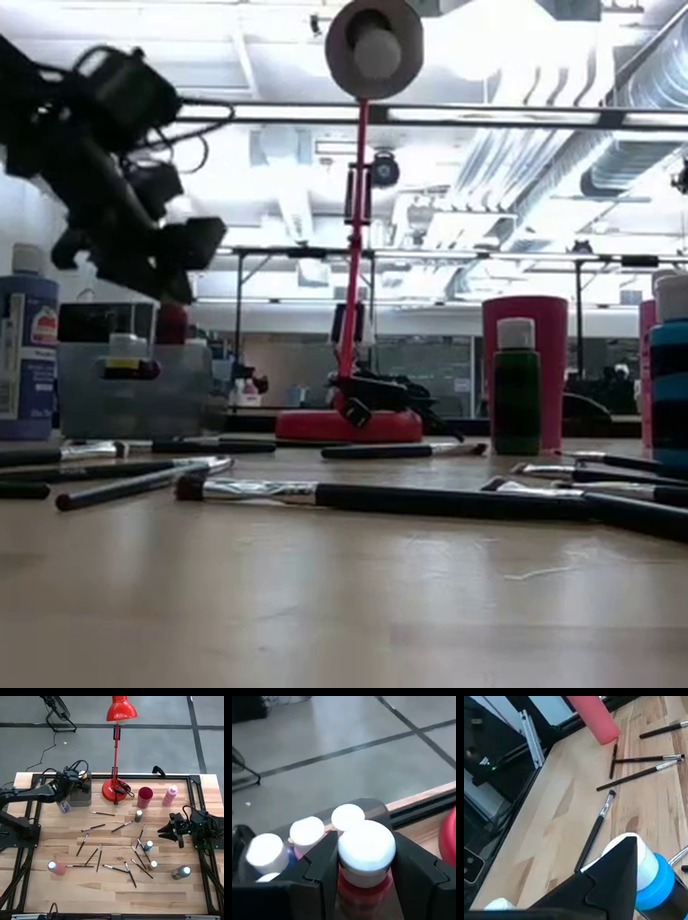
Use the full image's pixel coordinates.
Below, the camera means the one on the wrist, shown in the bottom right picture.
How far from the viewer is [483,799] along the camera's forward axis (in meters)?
2.982

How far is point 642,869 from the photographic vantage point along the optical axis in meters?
0.157

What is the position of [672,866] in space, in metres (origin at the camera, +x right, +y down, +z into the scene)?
(0.088, 0.054, 0.259)

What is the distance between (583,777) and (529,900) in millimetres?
239

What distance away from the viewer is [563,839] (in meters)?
0.419

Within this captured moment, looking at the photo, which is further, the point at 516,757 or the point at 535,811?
the point at 516,757

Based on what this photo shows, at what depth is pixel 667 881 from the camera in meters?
0.164

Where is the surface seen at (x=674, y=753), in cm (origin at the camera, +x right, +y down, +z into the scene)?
(13.9, -7.7, 39.6)

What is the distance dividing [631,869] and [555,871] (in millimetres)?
300

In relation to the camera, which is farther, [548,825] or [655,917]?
[548,825]

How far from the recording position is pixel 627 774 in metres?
0.437

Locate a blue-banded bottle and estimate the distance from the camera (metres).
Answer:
[666, 895], 0.165 metres

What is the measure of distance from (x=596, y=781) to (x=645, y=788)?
122 mm

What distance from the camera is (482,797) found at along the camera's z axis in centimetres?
299.2

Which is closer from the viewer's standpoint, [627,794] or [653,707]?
[627,794]

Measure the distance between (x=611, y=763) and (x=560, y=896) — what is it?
17.31 inches

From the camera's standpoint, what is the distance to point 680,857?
0.259 m

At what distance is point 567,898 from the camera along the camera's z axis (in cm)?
6.4
